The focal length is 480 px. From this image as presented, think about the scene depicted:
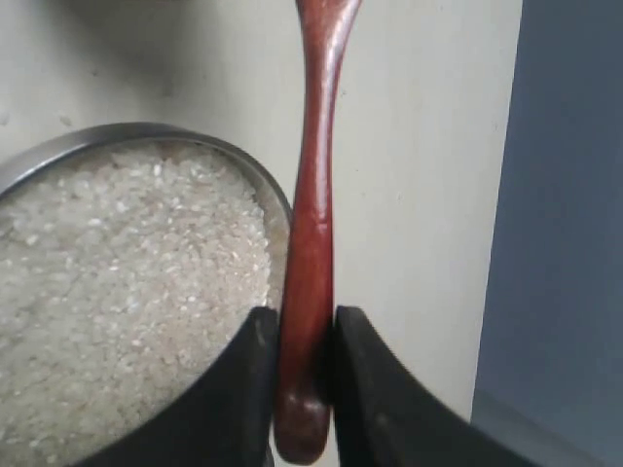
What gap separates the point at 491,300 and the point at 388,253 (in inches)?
24.74

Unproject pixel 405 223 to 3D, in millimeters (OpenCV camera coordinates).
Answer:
(80, 8, 403)

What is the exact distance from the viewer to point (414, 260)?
0.43 metres

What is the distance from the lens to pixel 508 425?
1060 mm

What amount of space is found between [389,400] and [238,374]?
0.086ft

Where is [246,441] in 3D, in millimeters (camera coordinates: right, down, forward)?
(-8, 30, 65)

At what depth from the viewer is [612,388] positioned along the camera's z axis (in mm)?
840

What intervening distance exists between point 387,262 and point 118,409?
0.26 metres

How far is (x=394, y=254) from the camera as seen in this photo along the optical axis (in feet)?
1.33

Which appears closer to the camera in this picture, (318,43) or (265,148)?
(318,43)

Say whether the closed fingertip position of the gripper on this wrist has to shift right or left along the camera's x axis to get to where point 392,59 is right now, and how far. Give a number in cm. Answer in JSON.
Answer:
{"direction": "right", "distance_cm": 5.6}

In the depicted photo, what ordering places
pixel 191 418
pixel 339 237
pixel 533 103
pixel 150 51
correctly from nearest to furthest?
pixel 191 418 < pixel 150 51 < pixel 339 237 < pixel 533 103

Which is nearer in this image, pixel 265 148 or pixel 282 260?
pixel 282 260

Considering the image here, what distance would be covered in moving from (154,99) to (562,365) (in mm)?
929

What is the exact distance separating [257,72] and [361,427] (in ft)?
0.67

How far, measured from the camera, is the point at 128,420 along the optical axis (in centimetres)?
17.7

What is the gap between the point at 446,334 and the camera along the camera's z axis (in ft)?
1.78

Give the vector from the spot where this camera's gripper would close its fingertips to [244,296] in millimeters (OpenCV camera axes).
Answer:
(-28, 4, 91)

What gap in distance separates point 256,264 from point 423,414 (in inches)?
5.73

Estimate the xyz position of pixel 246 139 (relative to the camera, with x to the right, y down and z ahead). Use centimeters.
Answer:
(-3.3, -3.9, 25.2)

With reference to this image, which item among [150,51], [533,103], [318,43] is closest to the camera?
[318,43]

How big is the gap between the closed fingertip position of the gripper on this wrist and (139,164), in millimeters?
78

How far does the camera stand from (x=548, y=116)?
2.296ft

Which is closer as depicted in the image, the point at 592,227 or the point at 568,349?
the point at 592,227

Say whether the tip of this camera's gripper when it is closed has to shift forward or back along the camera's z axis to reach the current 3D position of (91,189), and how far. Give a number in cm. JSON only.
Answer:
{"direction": "forward", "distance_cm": 2.1}

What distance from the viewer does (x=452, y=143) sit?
0.42m

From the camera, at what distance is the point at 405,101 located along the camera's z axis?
349mm
